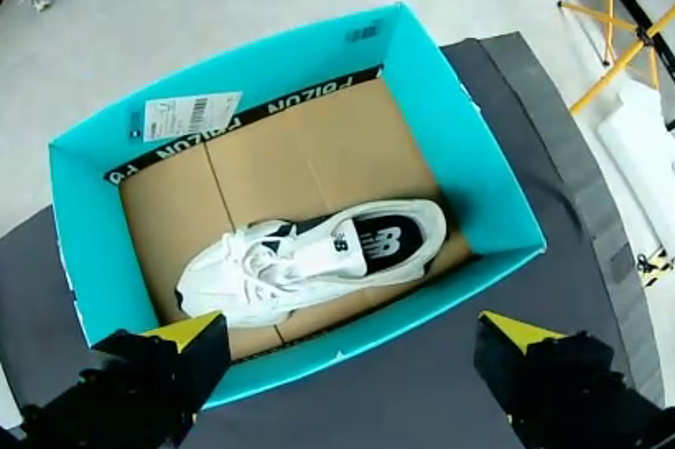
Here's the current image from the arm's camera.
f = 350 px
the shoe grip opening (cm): 8
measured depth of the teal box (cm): 34
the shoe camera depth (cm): 31
